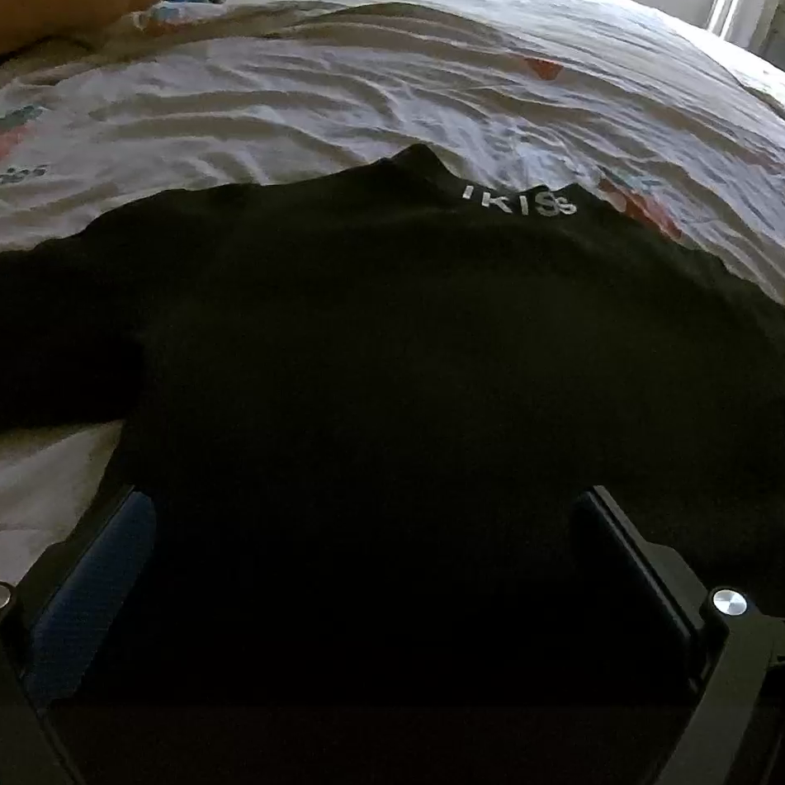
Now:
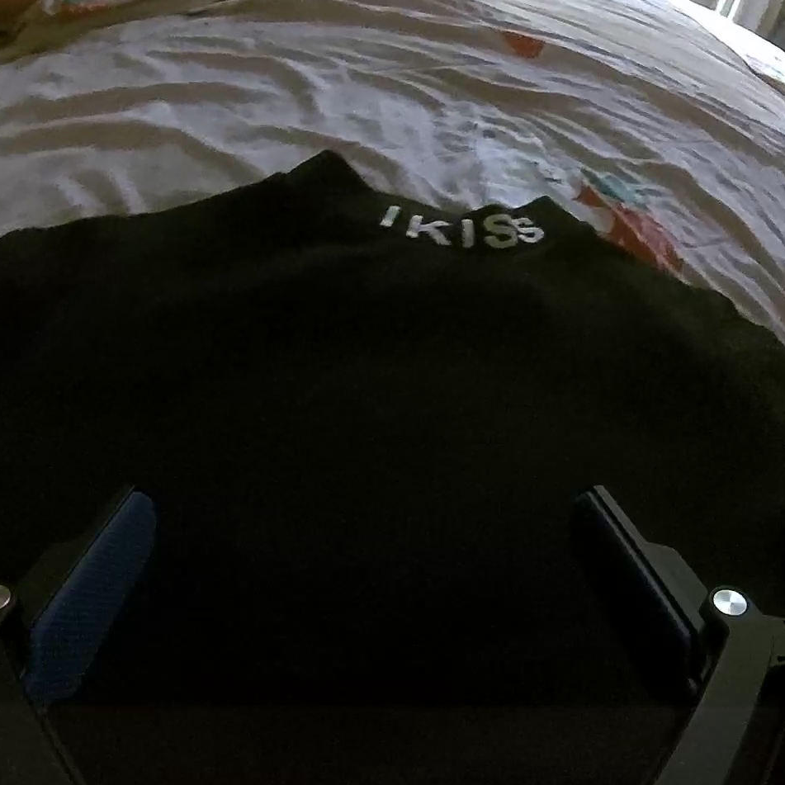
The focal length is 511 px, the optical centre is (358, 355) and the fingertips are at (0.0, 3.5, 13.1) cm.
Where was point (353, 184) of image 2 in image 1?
[440, 167]
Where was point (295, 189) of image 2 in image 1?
[401, 168]
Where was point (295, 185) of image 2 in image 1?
[401, 165]
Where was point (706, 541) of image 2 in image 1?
[725, 405]
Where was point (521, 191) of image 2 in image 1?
[554, 181]
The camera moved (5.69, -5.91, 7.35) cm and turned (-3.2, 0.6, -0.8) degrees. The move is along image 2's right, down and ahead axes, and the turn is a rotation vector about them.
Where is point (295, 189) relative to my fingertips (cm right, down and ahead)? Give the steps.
Same point in image 1: (401, 168)
Lens distortion: small
Corrected for the turn = (401, 168) rotated by (3.2, -0.6, 0.8) degrees = (399, 136)
Parallax in x = 399 − 295 = 104 px
Pixels from centre = 399 − 358 = 41 px
Depth = (focal length × move right − pixels from centre × move ahead) ÷ parallax = (511 × 5.69 − 41 × 7.35) ÷ 104 = (2907.59 − 301.35) ÷ 104 = 2606.24 ÷ 104 = 25.1 cm
Right of the camera ≈ -3.2 cm
Down from the camera ≈ -8.5 cm
From the fingertips = (right, down, depth) − fingertips = (-3.2, -8.5, 25.1) − (0.0, 3.5, 13.1) = (-3.2, -12.0, 12.0) cm
If I closed now, would that point be between the fingertips? no
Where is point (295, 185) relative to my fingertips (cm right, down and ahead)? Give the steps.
Same point in image 1: (401, 165)
Lens distortion: small
Corrected for the turn = (401, 165) rotated by (3.2, -0.6, 0.8) degrees = (399, 133)
Parallax in x = 399 − 295 = 104 px
Pixels from centre = 399 − 358 = 41 px
Depth = (focal length × move right − pixels from centre × move ahead) ÷ parallax = (511 × 5.69 − 41 × 7.35) ÷ 104 = (2907.59 − 301.35) ÷ 104 = 2606.24 ÷ 104 = 25.1 cm
Right of the camera ≈ -3.2 cm
Down from the camera ≈ -8.8 cm
From the fingertips = (right, down, depth) − fingertips = (-3.2, -8.8, 25.1) − (0.0, 3.5, 13.1) = (-3.2, -12.3, 12.0) cm
If I closed now, would that point be between the fingertips? no
